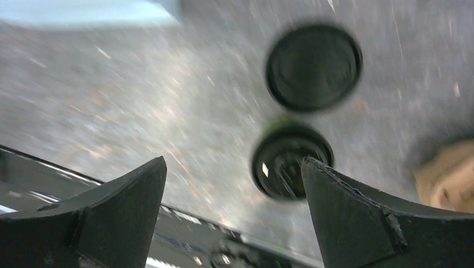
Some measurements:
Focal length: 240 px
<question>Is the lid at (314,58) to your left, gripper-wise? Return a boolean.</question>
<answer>false</answer>
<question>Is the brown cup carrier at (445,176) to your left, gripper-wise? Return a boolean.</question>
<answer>false</answer>
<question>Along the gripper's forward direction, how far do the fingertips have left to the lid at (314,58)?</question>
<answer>10.7 cm</answer>
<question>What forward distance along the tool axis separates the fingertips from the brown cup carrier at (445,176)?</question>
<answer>6.1 cm</answer>
